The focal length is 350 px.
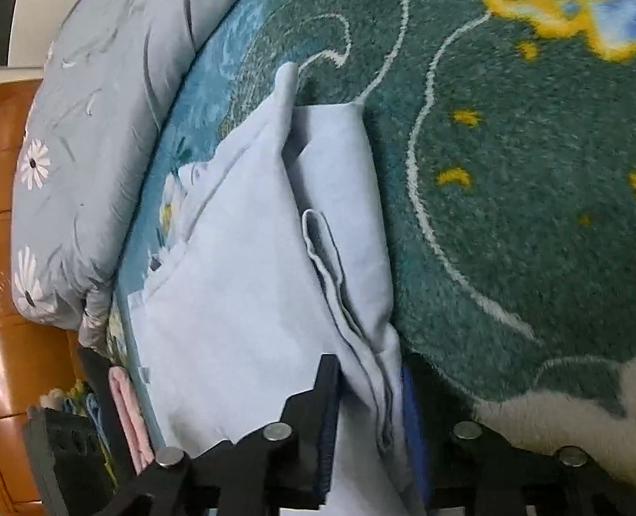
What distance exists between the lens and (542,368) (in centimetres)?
8.0

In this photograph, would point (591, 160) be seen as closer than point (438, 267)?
Yes

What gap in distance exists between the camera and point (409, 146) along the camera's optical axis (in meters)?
0.110

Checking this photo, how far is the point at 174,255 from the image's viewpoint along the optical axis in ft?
0.885

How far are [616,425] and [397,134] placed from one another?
0.378ft

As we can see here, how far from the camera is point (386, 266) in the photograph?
0.118m

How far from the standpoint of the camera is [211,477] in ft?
0.220

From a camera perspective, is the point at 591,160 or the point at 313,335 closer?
the point at 591,160

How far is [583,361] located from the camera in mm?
71

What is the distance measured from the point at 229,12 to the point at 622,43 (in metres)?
0.253

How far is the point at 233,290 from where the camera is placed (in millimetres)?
188

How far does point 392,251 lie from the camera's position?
120mm

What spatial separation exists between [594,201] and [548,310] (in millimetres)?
32

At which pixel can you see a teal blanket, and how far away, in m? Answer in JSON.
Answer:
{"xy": [598, 224], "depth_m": 0.067}

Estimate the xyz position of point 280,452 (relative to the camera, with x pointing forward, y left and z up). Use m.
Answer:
(0.075, 0.010, -0.046)

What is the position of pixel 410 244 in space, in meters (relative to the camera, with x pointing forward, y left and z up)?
(0.113, -0.030, 0.004)

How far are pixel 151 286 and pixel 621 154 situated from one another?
1.214 feet

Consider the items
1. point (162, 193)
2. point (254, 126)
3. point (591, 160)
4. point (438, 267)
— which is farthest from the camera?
point (162, 193)
